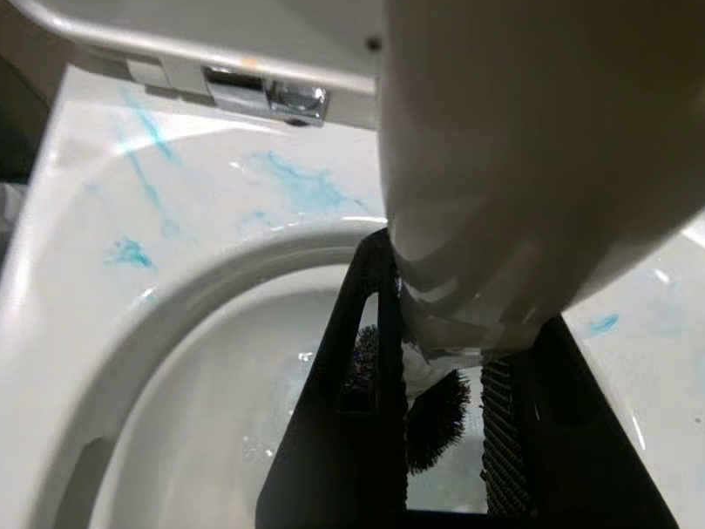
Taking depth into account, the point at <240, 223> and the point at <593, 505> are 23.9 cm apart.
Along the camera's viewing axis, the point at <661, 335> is 26.2 cm out.
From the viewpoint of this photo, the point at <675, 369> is 25.8 cm away.
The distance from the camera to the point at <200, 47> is 26.0 cm.
